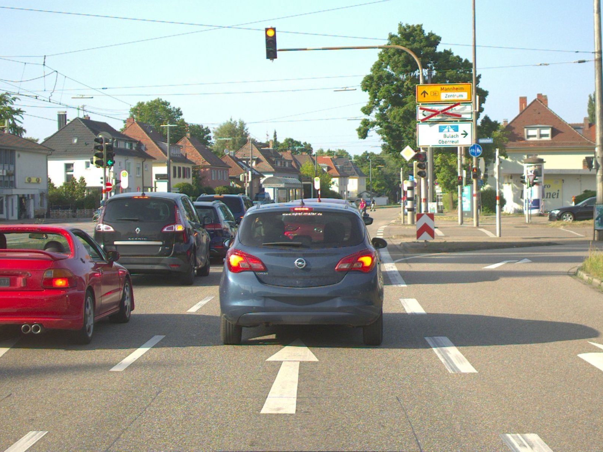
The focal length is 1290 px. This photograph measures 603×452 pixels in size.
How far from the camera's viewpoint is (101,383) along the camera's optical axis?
1056cm

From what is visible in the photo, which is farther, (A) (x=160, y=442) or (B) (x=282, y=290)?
(B) (x=282, y=290)

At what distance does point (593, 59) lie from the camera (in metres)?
44.3

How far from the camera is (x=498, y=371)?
11493 mm

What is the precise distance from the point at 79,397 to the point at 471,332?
615 centimetres

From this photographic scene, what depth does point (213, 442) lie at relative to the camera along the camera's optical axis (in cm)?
800

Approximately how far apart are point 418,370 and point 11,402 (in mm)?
3796

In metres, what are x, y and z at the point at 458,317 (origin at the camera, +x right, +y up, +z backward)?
(2.05, -1.18, -16.81)

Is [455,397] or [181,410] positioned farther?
[455,397]

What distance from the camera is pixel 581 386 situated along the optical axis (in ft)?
35.1

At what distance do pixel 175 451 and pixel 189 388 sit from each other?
8.65 ft

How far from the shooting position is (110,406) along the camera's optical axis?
9398mm

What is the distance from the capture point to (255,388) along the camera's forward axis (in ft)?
34.1

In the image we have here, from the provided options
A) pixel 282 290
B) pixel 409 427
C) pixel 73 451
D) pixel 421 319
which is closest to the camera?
pixel 73 451

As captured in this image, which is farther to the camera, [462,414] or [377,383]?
[377,383]

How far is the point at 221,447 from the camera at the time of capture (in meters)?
7.85

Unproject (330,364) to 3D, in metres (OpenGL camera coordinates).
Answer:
(0.27, -1.25, -11.76)

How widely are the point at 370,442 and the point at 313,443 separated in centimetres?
40

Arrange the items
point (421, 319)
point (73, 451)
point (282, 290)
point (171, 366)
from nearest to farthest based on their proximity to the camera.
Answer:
point (73, 451) → point (171, 366) → point (282, 290) → point (421, 319)

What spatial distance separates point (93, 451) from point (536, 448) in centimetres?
271

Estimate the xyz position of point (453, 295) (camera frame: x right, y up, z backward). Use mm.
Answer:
(2385, -1085, -20192)

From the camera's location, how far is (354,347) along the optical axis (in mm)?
13229

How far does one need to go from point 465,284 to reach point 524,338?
864 centimetres
